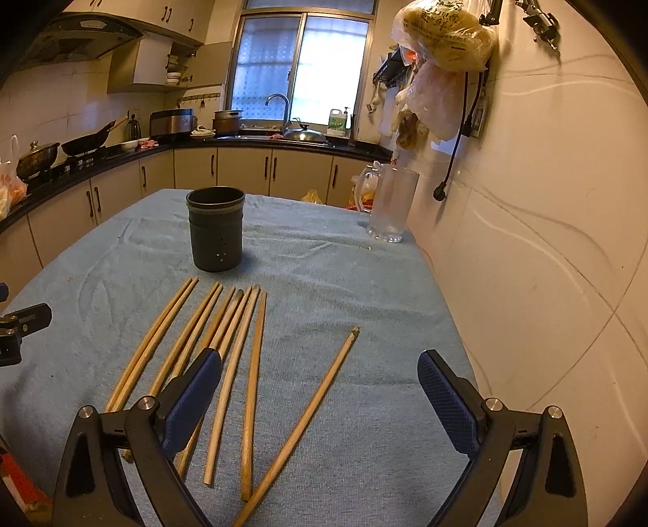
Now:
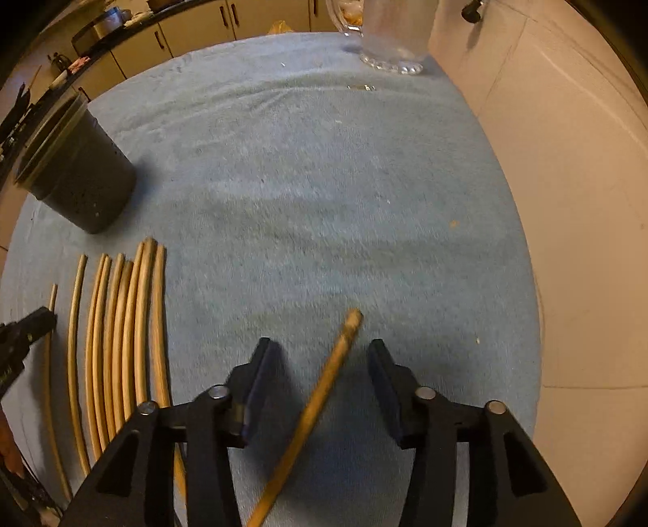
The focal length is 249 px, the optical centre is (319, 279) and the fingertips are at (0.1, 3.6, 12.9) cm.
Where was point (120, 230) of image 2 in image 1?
[230, 276]
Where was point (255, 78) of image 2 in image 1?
[311, 231]
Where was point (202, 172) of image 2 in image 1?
[287, 268]
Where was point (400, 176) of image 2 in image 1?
[383, 289]
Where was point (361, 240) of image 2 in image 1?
[365, 306]
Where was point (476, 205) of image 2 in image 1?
[421, 303]
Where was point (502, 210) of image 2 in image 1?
[437, 305]
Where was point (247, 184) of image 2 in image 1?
[313, 279]
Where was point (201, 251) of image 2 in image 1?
[288, 299]
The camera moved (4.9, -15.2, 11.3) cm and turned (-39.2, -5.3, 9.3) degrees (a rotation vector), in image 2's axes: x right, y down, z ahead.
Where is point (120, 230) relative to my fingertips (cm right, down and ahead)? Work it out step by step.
Match in image 1: (230, 276)
Lens distortion: too large to triangulate
Estimated depth ~ 14.5 cm
Right of the camera ~ -15.5 cm
Down from the camera ~ -3.8 cm
Offset = (right, down, depth) - fingertips = (-15.5, -3.8, 14.5) - (0.1, 3.6, 12.9) = (-15.6, -7.4, 1.6) cm
Between the fingers? no
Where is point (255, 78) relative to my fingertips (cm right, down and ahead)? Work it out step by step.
Match in image 1: (311, 231)
Lens distortion: too large to triangulate
Estimated depth ~ 18.9 cm
Right of the camera ~ -6.6 cm
Down from the camera ~ -20.9 cm
Offset = (right, down, depth) - fingertips = (-6.6, -20.9, 18.9) - (0.1, 3.6, 12.9) = (-6.7, -24.5, 6.0) cm
Between the fingers? no
